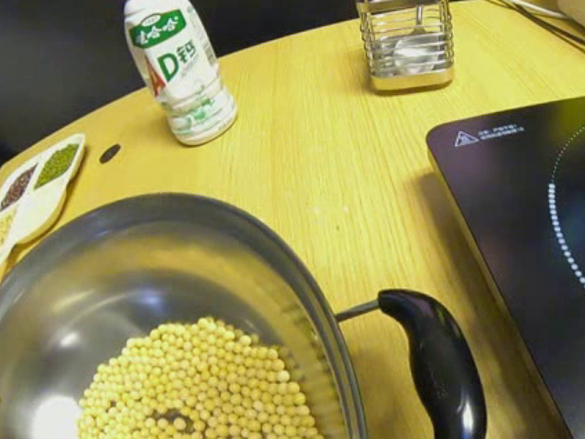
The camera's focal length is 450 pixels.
**Question:** Depth of the spot at (231, 323) from the viewer? Round it.
**Answer:** Approx. 24 cm.

**Question:** Depth of the spot at (400, 260) from the viewer? Round it.
**Answer:** Approx. 25 cm.

**Question:** Does the spot at (346, 376) or the spot at (308, 163) sit farther from the camera?
**Answer:** The spot at (308, 163).

